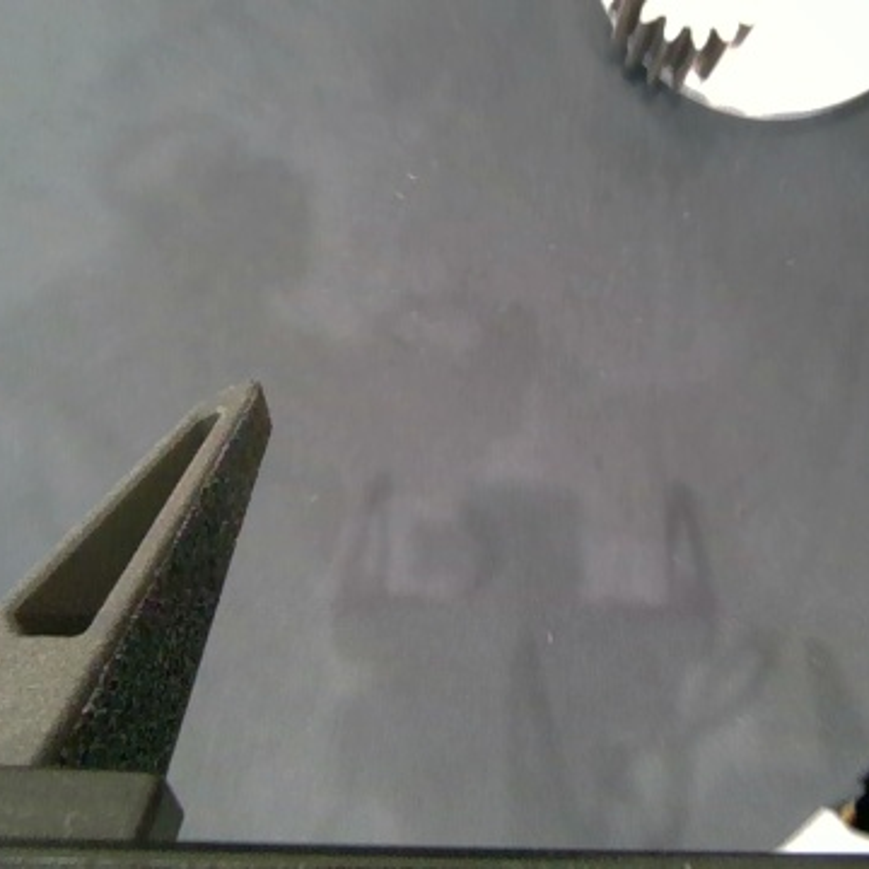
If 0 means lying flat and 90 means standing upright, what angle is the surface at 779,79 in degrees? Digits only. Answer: 1
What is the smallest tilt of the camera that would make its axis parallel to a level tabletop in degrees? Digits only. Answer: 87
